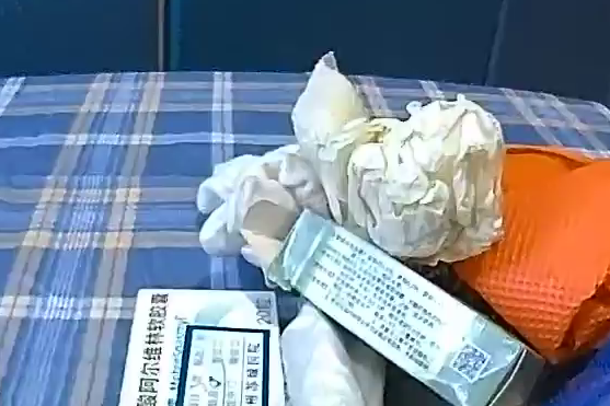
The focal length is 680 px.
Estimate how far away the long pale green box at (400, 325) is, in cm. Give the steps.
Real size ≈ 2.5 cm
Edges: (381, 354), (431, 282)
Size in the image = √((431 − 381)² + (354 − 282)²) = 88 px
Distance = focal length × real size / size in the image = 680 × 2.5 / 88 = 19.3 cm
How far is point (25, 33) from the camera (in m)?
0.56
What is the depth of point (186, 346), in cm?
21.5
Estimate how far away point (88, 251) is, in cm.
28.7
